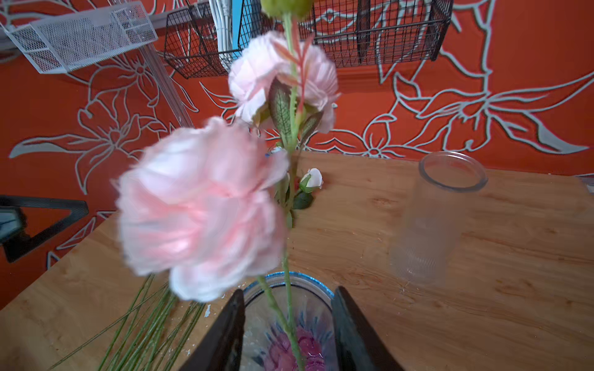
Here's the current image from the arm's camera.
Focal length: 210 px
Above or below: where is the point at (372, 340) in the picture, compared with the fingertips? Below
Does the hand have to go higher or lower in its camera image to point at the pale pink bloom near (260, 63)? Up
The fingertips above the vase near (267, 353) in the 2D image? Yep
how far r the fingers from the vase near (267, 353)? Roughly 11.9 centimeters
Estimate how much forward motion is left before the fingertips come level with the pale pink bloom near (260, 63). Roughly 6.6 centimeters
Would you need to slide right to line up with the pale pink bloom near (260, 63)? Nope
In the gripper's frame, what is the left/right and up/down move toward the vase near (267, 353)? 1.8 centimeters left; 11.3 centimeters down
